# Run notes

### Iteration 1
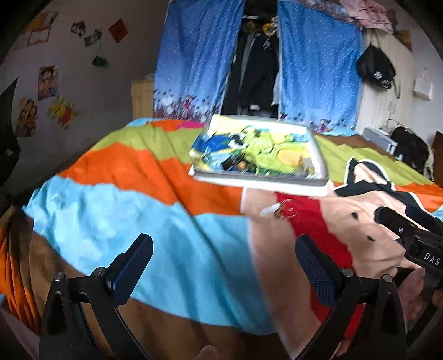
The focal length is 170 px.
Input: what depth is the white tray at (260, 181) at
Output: 39.9 centimetres.
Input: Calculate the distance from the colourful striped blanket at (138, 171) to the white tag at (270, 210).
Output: 32.2 centimetres.
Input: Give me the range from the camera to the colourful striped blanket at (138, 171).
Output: 38.1 centimetres.

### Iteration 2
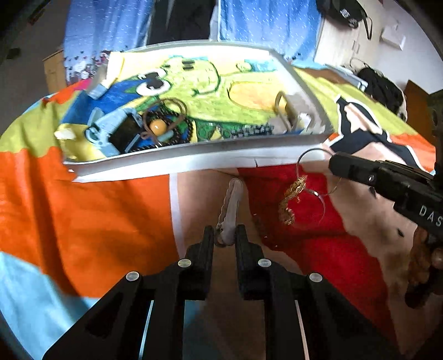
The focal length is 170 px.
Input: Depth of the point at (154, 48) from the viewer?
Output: 22.4 centimetres.
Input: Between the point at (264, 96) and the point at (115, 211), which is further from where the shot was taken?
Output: The point at (264, 96).
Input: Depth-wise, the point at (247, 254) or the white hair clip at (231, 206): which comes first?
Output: The point at (247, 254).
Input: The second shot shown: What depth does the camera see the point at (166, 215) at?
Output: 15.6 centimetres.
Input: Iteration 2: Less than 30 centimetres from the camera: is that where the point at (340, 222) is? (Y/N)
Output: Y.

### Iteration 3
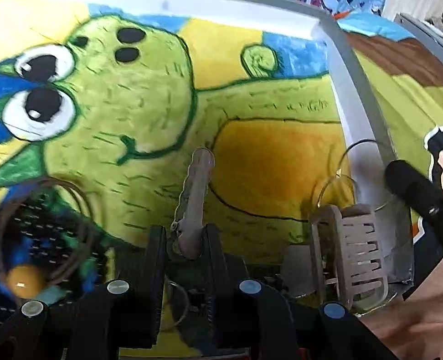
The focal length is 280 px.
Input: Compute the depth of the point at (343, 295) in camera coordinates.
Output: 11.5 centimetres.
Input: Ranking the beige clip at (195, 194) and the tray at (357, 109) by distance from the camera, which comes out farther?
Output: The tray.
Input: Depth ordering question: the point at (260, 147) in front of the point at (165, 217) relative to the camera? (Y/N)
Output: N.

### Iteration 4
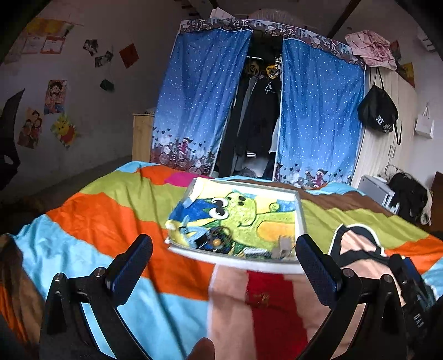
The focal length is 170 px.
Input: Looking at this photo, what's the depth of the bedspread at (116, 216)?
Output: 41.5 centimetres.
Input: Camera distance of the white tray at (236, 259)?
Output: 37.4 centimetres.

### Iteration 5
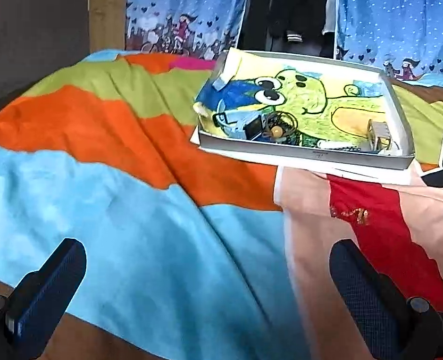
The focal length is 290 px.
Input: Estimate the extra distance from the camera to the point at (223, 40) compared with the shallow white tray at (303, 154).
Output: 76.0 centimetres.
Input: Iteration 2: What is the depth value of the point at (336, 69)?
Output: 74.4 centimetres.
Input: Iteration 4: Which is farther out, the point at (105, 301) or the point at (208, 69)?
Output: The point at (208, 69).
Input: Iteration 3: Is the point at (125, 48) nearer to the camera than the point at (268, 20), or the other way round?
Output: The point at (125, 48).
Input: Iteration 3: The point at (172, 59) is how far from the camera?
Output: 19.1 centimetres.
